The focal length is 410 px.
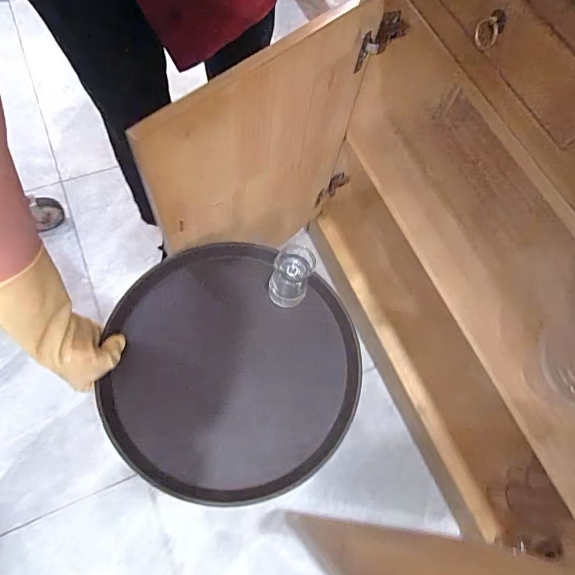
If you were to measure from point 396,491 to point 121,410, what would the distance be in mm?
661

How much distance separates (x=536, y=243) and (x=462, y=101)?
0.299 metres

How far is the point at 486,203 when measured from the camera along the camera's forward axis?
2.436ft

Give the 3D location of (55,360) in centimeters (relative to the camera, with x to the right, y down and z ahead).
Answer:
(-26.5, 8.4, 46.4)

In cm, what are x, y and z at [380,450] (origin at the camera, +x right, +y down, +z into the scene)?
(21.7, 38.0, 94.9)

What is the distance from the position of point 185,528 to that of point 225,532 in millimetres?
81

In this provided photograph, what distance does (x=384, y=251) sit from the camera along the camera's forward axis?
1.014 metres

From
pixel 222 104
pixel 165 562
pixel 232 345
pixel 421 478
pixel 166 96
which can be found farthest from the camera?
pixel 421 478

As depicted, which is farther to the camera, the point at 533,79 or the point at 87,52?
the point at 87,52

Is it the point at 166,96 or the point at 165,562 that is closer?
the point at 166,96

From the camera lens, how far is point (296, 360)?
0.574 m

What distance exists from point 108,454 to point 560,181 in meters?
0.920

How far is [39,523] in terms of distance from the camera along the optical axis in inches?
31.87

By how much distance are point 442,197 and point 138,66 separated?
546 mm

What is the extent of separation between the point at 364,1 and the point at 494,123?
24.3 cm

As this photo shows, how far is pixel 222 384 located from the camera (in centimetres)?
54.9

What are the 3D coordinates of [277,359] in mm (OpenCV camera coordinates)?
(-14, 101, 571)

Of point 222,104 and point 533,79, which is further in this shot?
point 222,104

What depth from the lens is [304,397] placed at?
1.822 ft

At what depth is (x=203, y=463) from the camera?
50.6cm

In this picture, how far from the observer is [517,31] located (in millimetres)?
382

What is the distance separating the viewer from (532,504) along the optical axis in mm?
730

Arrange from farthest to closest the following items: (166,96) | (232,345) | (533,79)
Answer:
(166,96) → (232,345) → (533,79)
